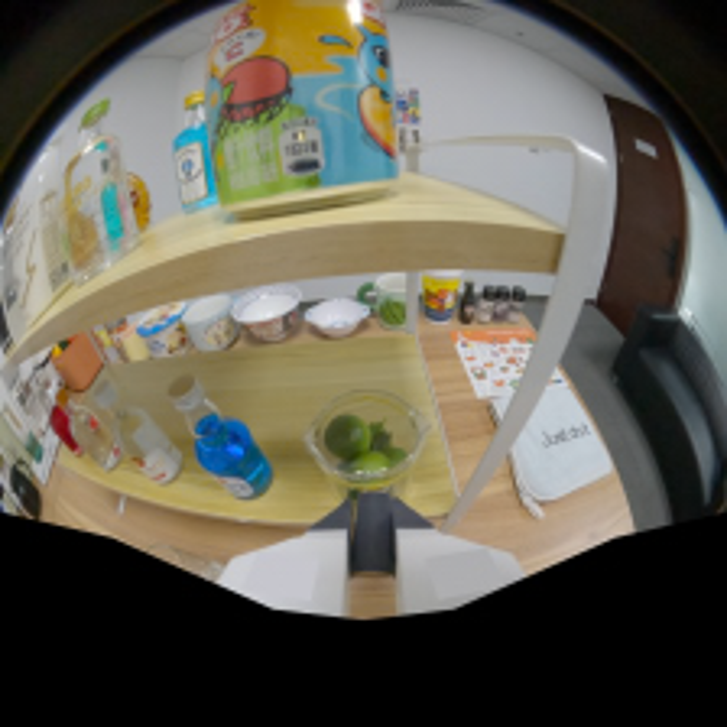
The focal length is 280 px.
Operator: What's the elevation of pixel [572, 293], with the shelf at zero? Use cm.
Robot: 15.6 cm
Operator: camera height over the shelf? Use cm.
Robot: 18.2 cm
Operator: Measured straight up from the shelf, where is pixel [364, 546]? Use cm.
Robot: 6.2 cm
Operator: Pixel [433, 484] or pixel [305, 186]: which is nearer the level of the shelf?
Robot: pixel [433, 484]
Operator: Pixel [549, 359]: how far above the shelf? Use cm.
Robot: 13.5 cm
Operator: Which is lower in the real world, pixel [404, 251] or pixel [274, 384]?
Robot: pixel [274, 384]
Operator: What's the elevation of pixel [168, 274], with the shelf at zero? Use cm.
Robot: 16.7 cm
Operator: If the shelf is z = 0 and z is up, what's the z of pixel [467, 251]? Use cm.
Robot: 16.3 cm
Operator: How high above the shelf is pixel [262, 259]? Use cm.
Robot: 16.5 cm
